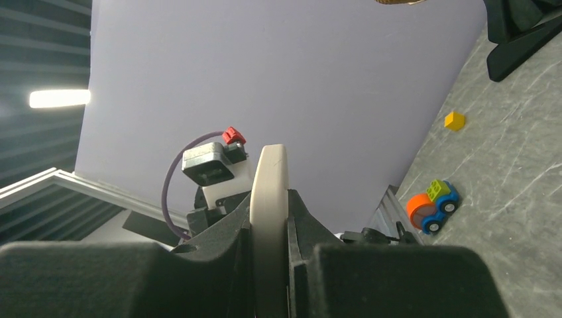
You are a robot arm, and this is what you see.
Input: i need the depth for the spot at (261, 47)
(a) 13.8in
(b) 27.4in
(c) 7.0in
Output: (b) 27.4in
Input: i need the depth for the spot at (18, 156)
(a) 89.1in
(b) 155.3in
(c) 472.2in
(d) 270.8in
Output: (a) 89.1in
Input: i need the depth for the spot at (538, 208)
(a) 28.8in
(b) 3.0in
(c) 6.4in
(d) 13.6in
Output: (d) 13.6in
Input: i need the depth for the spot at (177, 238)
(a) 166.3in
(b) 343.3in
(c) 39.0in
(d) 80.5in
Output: (c) 39.0in
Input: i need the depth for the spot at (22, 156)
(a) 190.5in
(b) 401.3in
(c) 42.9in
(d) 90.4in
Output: (d) 90.4in
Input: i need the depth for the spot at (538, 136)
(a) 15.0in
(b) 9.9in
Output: (a) 15.0in
